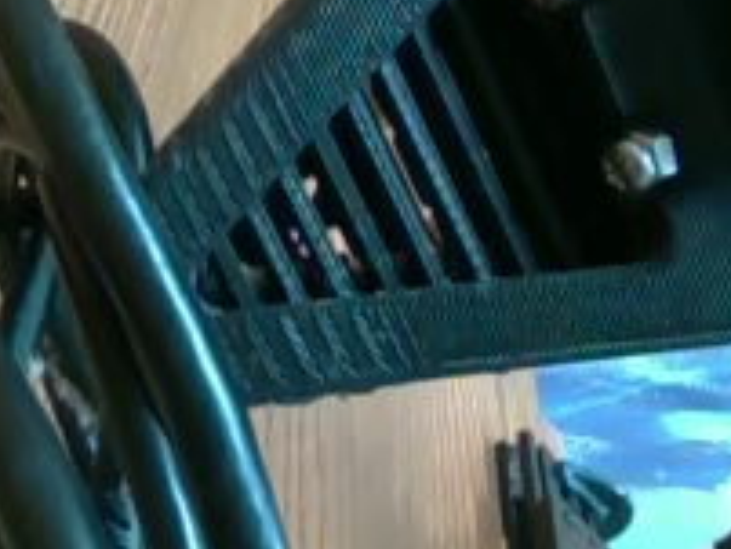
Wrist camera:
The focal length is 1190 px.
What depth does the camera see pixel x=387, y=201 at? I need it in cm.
About 12.8 cm.
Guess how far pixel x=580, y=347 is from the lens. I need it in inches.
The depth is 5.1 in.
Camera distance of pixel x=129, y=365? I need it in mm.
That's 71 mm.
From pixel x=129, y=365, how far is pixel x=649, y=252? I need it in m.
Just about 0.075 m.
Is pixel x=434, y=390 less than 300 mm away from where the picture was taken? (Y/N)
N.
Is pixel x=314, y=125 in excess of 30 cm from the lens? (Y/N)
N.
